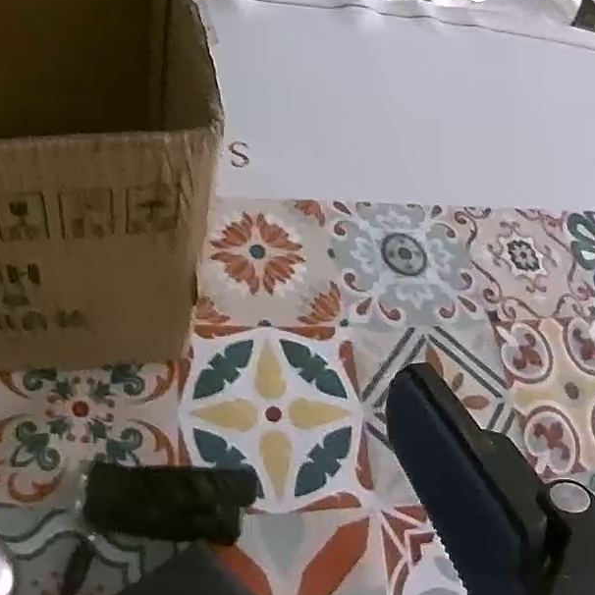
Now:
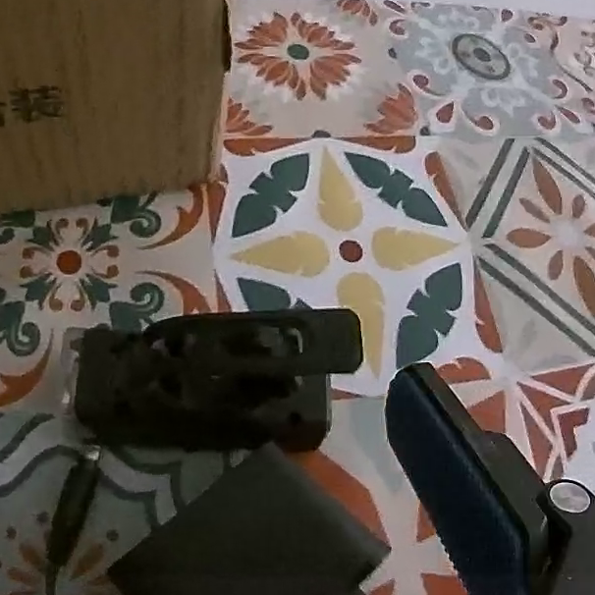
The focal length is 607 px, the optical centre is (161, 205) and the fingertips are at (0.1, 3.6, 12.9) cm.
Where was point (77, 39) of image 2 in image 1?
[99, 292]
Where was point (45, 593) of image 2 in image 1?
out of view
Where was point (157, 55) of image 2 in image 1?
[149, 300]
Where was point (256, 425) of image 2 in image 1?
[196, 527]
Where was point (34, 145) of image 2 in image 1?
[64, 336]
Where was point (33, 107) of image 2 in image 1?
[67, 320]
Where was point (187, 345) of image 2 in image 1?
[154, 480]
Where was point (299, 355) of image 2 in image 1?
[220, 495]
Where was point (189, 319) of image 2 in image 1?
[156, 467]
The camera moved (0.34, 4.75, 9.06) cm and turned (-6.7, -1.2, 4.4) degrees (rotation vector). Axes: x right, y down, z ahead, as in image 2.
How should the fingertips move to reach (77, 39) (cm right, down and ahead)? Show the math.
Match in image 1: (99, 292)
Lens distortion: small
With the camera's turn undone = (99, 292) rotated by (6.7, 1.2, -4.4) degrees = (116, 224)
Disparity in y = 224 − 39 = 185 px
Pixels from centre = 224 − 205 = 19 px
Depth = (focal length × move down − pixels from centre × move ahead) ÷ disparity = (607 × 4.75 − 19 × 9.06) ÷ 185 = (2883.25 − 172.14) ÷ 185 = 2711.11 ÷ 185 = 14.7 cm
Right of the camera = (x − centre x) × depth ÷ focal length = (77 − 161) × 14.7 ÷ 607 = -2.0 cm
Down from the camera = (y − centre y) × depth ÷ focal length = (39 − 205) × 14.7 ÷ 607 = -4.0 cm
From the fingertips = (right, down, depth) − fingertips = (-2.0, -4.0, 14.7) − (0.1, 3.6, 12.9) = (-2.1, -7.6, 1.8) cm
Between the fingers? no
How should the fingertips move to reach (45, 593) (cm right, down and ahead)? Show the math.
Match in image 1: out of view, so can't triangulate
Estimated depth ≈ 12.7 cm
Right of the camera ≈ -2.9 cm
Down from the camera ≈ 9.7 cm
From the fingertips = (right, down, depth) − fingertips = (-2.9, 9.7, 12.7) − (0.1, 3.6, 12.9) = (-3.0, 6.1, -0.2) cm
Between the fingers? no
